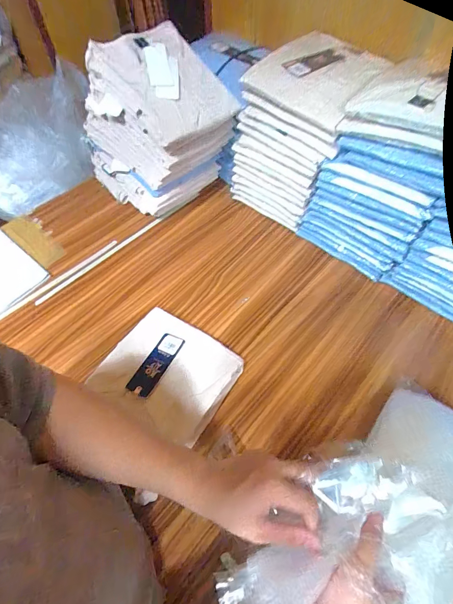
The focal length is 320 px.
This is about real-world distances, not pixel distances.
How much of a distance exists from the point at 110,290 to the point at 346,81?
60.6 centimetres

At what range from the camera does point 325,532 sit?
331 millimetres

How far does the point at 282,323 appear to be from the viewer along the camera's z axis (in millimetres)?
626

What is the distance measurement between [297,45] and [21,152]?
1.24 metres

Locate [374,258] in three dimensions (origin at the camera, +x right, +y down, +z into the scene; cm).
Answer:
(30.0, -8.7, 63.9)

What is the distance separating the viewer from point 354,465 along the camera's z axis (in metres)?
0.34

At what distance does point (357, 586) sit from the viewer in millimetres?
289

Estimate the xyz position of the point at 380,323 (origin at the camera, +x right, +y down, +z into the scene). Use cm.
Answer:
(30.0, 4.2, 61.8)

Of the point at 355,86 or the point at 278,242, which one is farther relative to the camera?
the point at 278,242

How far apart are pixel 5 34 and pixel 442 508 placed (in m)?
1.75

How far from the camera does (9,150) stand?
1.31m

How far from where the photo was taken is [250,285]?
2.224 feet

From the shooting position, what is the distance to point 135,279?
70.6 centimetres

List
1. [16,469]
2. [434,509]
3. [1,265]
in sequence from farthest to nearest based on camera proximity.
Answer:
[1,265] → [434,509] → [16,469]

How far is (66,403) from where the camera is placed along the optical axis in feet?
1.10

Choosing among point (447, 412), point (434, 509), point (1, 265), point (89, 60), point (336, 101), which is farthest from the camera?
point (1, 265)

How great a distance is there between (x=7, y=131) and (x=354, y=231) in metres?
1.45

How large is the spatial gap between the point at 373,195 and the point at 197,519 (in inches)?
23.40

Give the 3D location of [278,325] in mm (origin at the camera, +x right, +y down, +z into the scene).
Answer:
(103, 46, 623)

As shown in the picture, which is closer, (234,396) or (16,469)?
(16,469)

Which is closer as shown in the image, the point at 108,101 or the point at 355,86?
the point at 355,86

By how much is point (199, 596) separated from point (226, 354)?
1.070ft

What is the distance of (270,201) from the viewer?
0.75m
